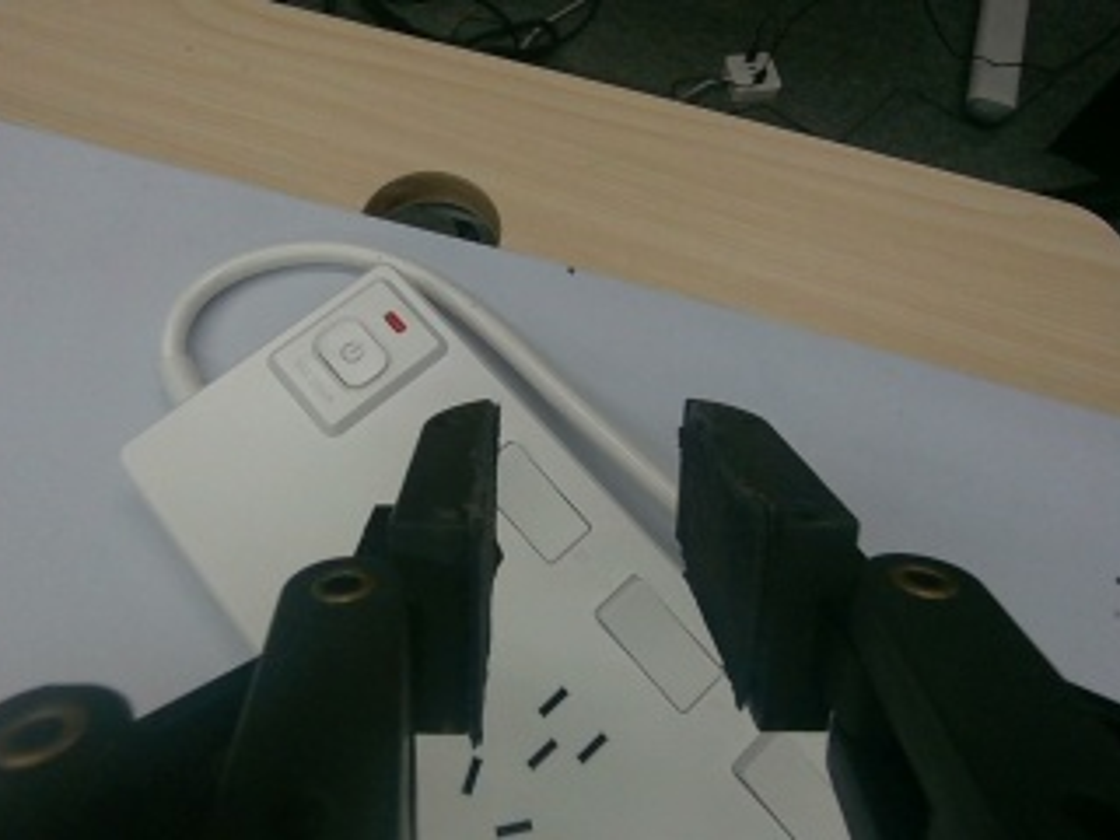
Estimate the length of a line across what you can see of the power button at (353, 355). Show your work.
Real size ≈ 1.8 cm
Opposite edges: (328, 330), (375, 377)
Size in the image = √((375 − 328)² + (377 − 330)²) = 66 px
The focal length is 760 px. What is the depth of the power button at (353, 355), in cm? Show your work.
Depth = focal length × real size / size in the image = 760 × 1.8 / 66 = 20.7 cm
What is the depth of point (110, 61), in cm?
28.5
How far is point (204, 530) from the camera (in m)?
0.179
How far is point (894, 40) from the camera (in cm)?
109.9
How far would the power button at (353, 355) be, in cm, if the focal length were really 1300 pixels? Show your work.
Depth = focal length × real size / size in the image = 1300 × 1.8 / 66 = 35.5 cm
